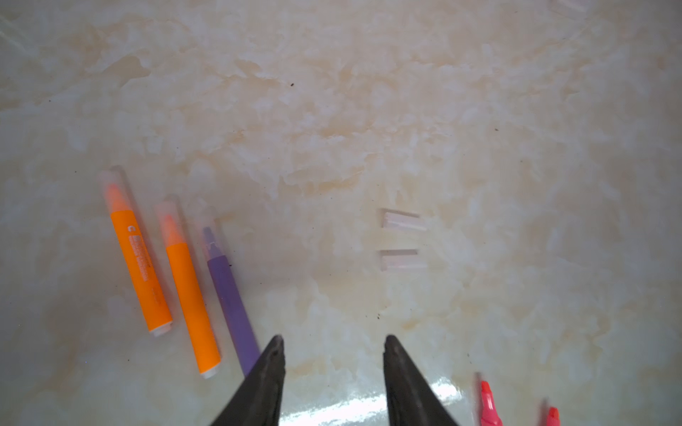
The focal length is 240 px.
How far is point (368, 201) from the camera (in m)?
0.225
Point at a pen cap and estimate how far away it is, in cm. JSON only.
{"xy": [110, 179], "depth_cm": 20.8}
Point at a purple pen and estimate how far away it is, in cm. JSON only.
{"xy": [245, 343], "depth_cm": 18.3}
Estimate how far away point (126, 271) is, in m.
0.196
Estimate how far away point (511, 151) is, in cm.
24.9
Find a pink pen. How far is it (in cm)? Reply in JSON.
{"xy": [488, 404], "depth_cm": 19.0}
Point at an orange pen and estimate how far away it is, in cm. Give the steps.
Pixel: (136, 255)
Opposite edges: (106, 170), (163, 333)
Size in pixels = √((163 - 106)² + (333 - 170)²) = 173 px
True size ≈ 14.2 cm
Distance = focal length · true size / size in pixels = 240 · 14.2 / 173 = 19.7 cm
